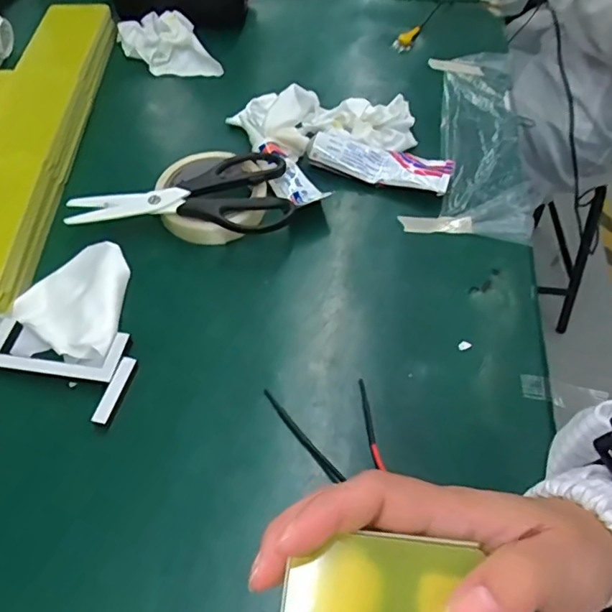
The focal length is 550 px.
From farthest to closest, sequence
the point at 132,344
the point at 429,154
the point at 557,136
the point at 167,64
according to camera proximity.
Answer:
1. the point at 557,136
2. the point at 167,64
3. the point at 429,154
4. the point at 132,344

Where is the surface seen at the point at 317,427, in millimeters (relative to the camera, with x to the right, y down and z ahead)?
(8, 83, 372)

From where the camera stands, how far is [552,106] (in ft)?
2.879

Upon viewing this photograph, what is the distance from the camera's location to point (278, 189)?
502 millimetres

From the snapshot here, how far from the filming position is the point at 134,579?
31.9 centimetres

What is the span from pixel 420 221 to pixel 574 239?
2.725ft

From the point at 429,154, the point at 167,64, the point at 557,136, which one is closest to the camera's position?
the point at 429,154

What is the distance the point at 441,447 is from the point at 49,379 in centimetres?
27.5

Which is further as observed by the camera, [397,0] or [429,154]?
[397,0]

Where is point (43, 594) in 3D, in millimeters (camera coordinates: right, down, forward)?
(-151, 166, 314)

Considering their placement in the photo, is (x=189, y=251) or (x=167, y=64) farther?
(x=167, y=64)

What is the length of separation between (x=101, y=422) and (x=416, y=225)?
30.4cm

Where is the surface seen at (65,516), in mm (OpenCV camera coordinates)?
(-150, 130, 338)

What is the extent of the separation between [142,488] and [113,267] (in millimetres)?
182

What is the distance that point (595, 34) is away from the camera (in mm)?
762

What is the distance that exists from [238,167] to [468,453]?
0.327 m

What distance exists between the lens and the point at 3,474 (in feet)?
1.141

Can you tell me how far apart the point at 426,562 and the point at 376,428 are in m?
0.181

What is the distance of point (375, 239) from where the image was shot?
479 millimetres

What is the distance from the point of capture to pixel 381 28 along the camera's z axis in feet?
2.327

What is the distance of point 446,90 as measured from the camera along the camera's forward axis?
2.040 ft

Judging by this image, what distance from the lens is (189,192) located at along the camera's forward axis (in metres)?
0.470

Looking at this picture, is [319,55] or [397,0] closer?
[319,55]
